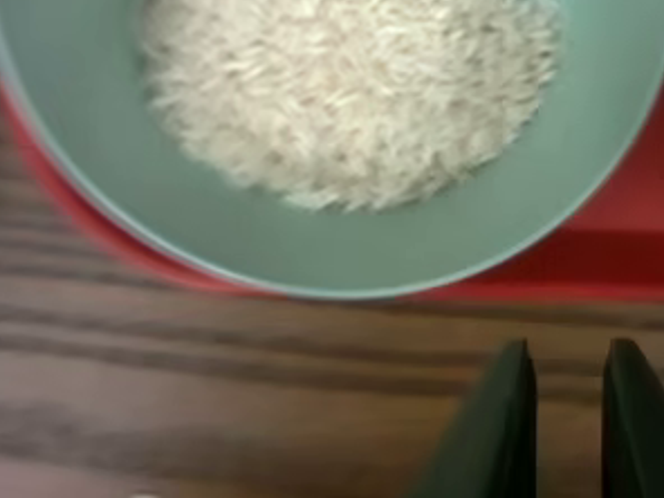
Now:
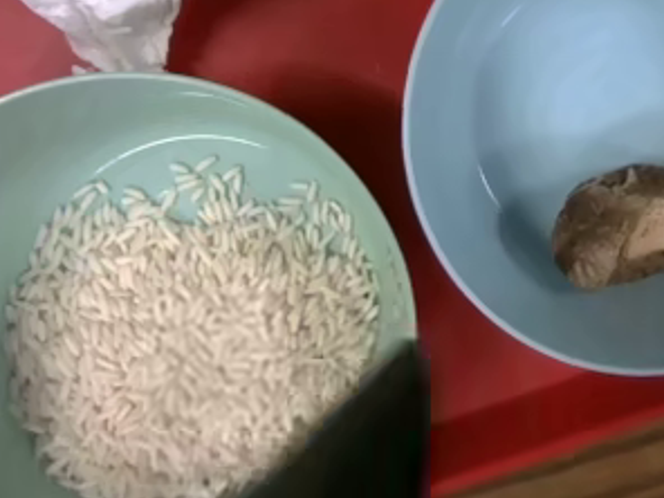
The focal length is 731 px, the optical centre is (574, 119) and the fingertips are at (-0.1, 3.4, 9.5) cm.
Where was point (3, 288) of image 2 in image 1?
out of view
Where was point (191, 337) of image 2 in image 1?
[360, 17]
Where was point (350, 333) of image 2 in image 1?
[519, 87]
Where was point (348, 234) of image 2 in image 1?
out of view
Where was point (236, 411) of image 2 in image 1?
[382, 118]
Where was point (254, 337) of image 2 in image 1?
[427, 46]
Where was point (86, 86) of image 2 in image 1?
out of view
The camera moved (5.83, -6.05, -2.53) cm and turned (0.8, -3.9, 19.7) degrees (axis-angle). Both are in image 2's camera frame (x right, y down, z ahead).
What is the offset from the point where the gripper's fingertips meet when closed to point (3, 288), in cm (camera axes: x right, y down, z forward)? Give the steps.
In image 1: out of view, so can't triangulate
Depth by eye ~ 18.4 cm
Right of the camera ~ -14.6 cm
Down from the camera ~ 4.3 cm
From the fingertips = (right, down, depth) - fingertips = (-14.6, 4.3, 18.4) - (-0.1, 3.4, 9.5) = (-14.5, 0.9, 8.9) cm
Would the fingertips close on that exact spot? no
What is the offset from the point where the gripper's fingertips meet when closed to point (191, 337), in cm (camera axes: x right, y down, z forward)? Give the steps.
In image 1: (360, 17)
Lens distortion: small
With the camera's turn undone = (360, 17) rotated by (-0.8, 3.9, -19.7) degrees = (393, 97)
Disparity in y = 97 - 337 = -240 px
Pixels from centre = 97 - 119 = -22 px
Depth = (focal length * move down - pixels from centre * move ahead) / disparity = (731 * (-6.05) - (-22) * (-2.53)) / (-240) = (-4422.55 - 55.66) / (-240) = -4478.21 / (-240) = 18.7 cm
Right of the camera = (x - centre x) * depth / focal length = (191 - 574) * 18.7 / 731 = -9.8 cm
Down from the camera = (y - centre y) * depth / focal length = (337 - 119) * 18.7 / 731 = 5.6 cm
From the fingertips = (right, down, depth) - fingertips = (-9.8, 5.6, 18.7) - (-0.1, 3.4, 9.5) = (-9.7, 2.2, 9.2) cm
Would the fingertips close on that exact spot? no
